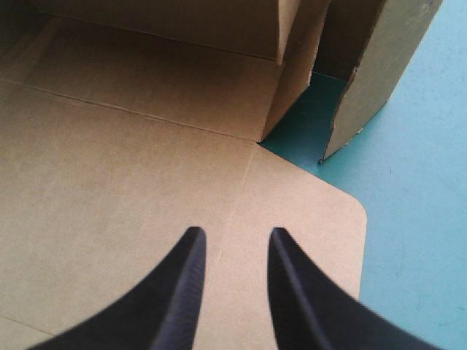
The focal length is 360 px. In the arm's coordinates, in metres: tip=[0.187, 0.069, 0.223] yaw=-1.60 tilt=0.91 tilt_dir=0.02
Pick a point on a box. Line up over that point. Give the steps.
Box: at (132, 146)
Spot straight below the gripper: (243, 314)
Gap right in the picture ≈ -0.095 m
Gap up in the picture ≈ 0.130 m
Picture right, in the arm's axes = (cos(yaw), sin(yaw)) = (cos(-1.60), sin(-1.60)) = (-0.029, -1.000)
Picture up, in the arm's axes = (-sin(yaw), cos(yaw)) = (1.000, -0.029)
Move = gap right · picture right + gap up · picture up = -0.095 · (-0.029, -1.000) + 0.130 · (1.000, -0.029) = (0.133, 0.091) m
New position = tip + move = (0.187, 0.069) + (0.133, 0.091) = (0.320, 0.160) m
Distance to move = √(0.133² + 0.091²) = 0.161 m
Lined up before the move (within 0.02 m)? 0.161 ≥ 0.02, so no
